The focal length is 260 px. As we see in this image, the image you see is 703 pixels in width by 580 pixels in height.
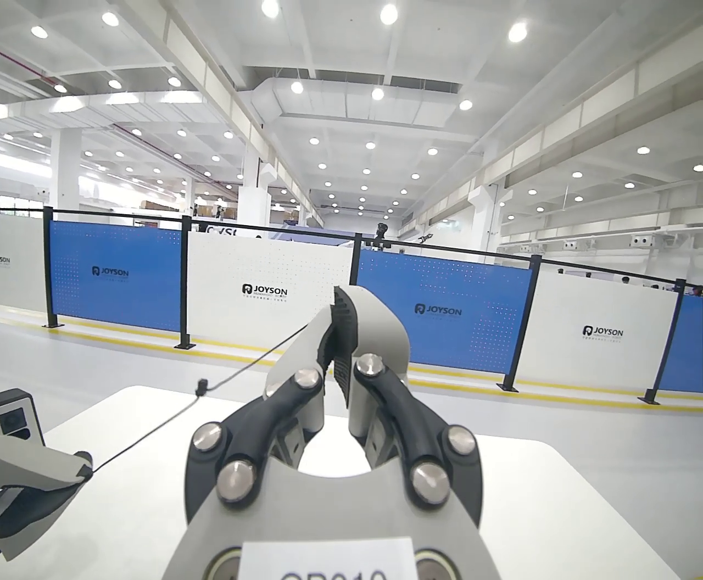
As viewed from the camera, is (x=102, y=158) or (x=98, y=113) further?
(x=102, y=158)

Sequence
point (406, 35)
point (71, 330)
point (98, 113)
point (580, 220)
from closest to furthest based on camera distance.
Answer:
1. point (71, 330)
2. point (406, 35)
3. point (98, 113)
4. point (580, 220)

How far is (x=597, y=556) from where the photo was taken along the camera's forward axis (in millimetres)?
316

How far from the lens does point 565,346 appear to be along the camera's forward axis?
2.158m

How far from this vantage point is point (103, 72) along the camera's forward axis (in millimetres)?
3422

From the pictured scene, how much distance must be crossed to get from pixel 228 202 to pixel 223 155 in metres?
1.546

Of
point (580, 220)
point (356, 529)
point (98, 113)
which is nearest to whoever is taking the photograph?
point (356, 529)

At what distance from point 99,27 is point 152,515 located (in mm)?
4567

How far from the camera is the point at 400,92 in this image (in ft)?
12.730

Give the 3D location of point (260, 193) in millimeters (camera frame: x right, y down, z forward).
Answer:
(-1745, -1928, 5404)

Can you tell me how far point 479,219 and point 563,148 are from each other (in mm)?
1685

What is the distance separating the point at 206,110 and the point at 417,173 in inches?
168.56

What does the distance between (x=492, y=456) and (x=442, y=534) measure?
0.624m

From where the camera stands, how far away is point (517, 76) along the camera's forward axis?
327.6cm

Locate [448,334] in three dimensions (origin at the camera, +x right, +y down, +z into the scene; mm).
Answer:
(856, 386, 2201)

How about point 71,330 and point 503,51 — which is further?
point 503,51

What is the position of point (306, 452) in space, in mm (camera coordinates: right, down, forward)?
(-70, 303, 489)

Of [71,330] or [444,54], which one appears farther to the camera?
[444,54]

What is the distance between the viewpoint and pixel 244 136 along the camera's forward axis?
4.462 metres

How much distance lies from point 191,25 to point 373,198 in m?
4.644

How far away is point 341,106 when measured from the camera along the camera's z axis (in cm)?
430.9

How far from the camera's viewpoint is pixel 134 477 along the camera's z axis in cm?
38.1

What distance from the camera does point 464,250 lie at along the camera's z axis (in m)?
2.152
